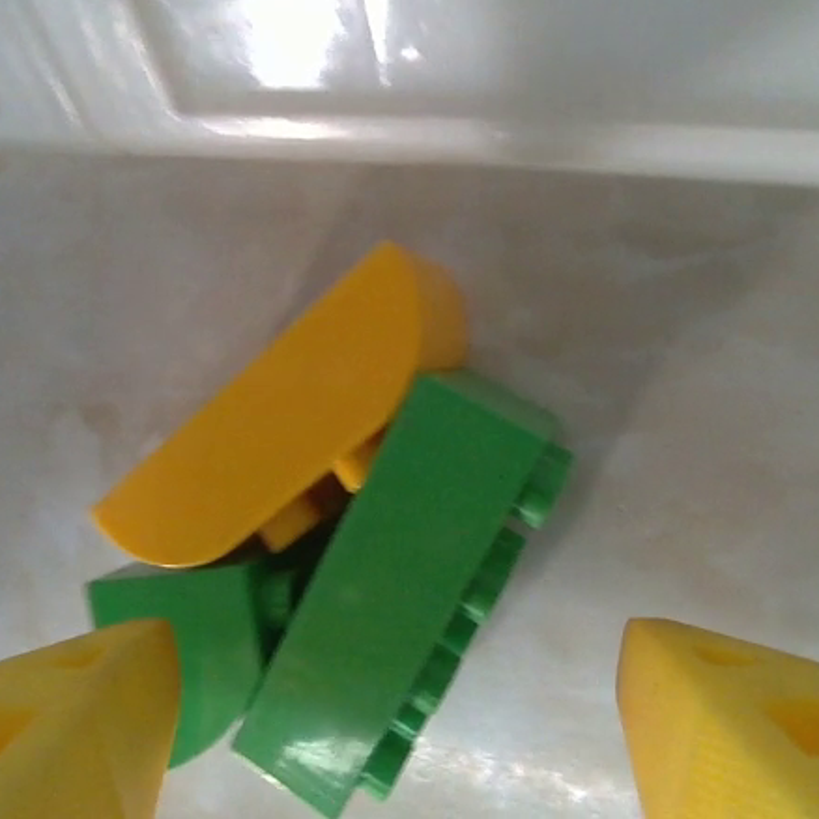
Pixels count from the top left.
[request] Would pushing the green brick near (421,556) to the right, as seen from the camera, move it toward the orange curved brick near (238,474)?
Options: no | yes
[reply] no
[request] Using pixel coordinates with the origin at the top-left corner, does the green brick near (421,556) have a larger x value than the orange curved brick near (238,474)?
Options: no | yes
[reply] yes
